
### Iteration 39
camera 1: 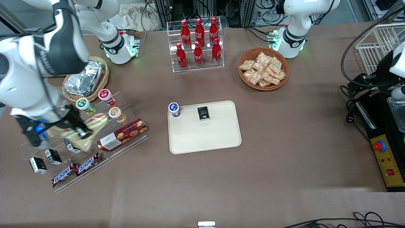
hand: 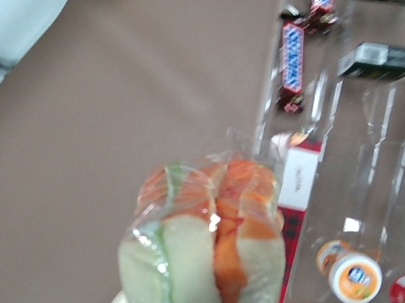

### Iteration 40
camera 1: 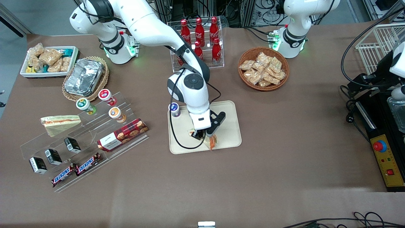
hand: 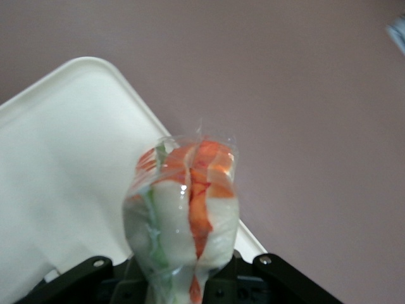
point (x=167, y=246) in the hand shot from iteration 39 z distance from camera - 90 mm

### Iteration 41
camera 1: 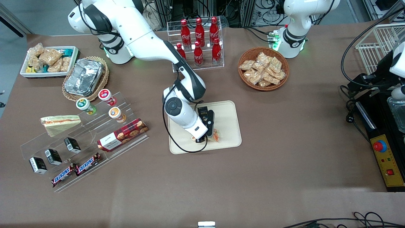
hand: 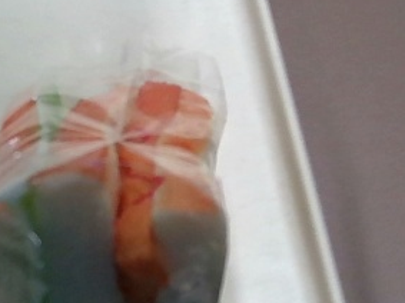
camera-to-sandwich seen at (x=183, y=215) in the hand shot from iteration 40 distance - 89 mm
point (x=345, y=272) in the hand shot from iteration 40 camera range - 300 mm
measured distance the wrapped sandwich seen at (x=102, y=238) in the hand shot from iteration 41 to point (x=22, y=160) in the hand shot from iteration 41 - 21 mm
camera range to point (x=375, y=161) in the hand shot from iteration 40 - 322 mm
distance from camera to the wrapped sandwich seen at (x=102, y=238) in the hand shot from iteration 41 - 88 mm
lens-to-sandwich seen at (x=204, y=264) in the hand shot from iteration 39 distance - 89 mm
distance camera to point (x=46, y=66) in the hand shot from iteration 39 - 566 mm
